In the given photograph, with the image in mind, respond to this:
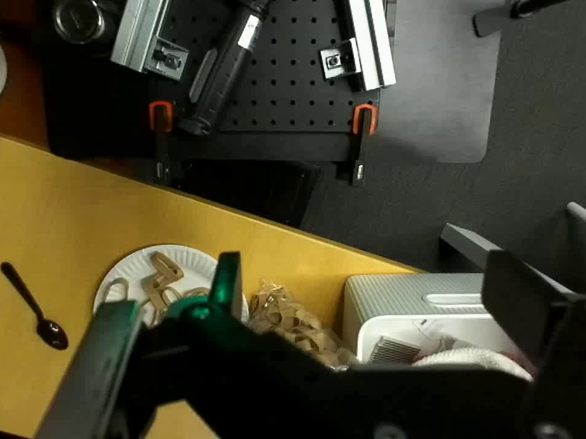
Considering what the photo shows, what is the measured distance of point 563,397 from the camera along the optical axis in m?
0.08

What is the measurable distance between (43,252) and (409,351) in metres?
0.55

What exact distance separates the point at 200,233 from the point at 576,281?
1.32 m

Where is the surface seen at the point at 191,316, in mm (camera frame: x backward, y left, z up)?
(-112, 26, -24)

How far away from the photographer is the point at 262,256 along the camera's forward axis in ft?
2.12

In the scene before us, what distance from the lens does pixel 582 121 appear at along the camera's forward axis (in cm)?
135.7

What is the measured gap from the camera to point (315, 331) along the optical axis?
1.830 ft

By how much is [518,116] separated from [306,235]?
3.319ft

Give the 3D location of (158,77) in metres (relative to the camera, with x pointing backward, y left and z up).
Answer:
(-0.571, 0.173, 0.182)

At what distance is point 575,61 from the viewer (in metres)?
1.31

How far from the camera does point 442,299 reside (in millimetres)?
568

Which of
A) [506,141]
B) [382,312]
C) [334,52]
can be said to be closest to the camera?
[382,312]

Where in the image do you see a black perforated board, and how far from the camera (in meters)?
(291, 80), 0.589 meters

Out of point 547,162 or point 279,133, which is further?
point 547,162

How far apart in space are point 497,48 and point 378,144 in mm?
198

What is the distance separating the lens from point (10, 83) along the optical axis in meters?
0.64

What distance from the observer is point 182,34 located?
1.853 feet

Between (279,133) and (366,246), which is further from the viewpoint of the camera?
(366,246)
